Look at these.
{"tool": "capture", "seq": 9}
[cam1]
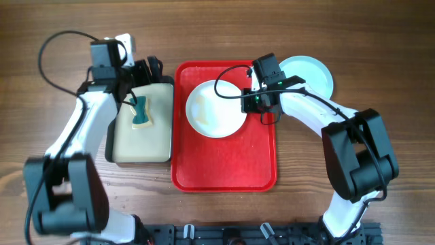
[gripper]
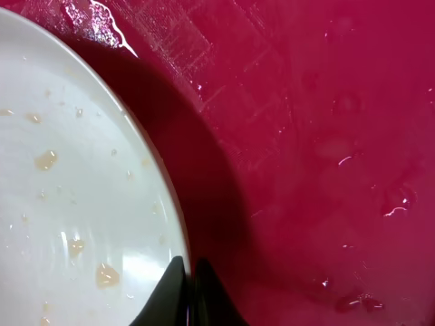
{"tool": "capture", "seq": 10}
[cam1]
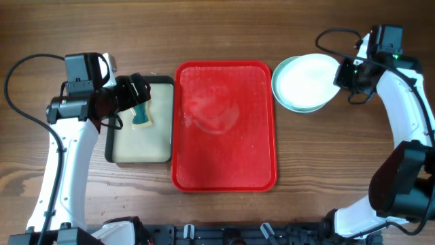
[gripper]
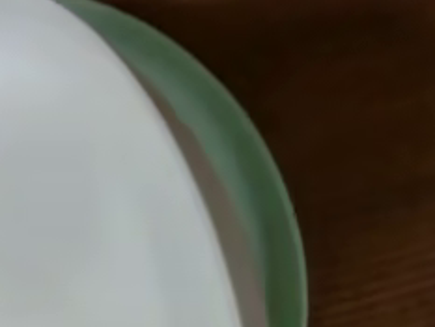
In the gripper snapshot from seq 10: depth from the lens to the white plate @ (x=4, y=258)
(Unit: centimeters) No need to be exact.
12 centimetres

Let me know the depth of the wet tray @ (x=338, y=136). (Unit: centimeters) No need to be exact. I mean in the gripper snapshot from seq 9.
9 centimetres

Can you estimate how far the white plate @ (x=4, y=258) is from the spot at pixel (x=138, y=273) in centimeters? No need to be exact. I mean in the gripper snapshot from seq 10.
4 centimetres

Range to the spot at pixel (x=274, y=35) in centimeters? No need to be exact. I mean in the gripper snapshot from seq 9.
9 centimetres

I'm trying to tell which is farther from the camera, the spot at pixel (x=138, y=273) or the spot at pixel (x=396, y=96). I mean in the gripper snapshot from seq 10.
the spot at pixel (x=396, y=96)

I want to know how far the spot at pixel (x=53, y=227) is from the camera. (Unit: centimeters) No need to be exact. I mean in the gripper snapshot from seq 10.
12 centimetres

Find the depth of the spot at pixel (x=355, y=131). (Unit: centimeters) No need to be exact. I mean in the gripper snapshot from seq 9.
8 centimetres

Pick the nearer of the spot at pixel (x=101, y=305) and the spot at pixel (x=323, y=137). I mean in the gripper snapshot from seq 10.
the spot at pixel (x=101, y=305)

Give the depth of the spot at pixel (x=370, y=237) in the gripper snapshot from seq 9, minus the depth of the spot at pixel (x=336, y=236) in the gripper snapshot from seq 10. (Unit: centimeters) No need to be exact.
-11 centimetres

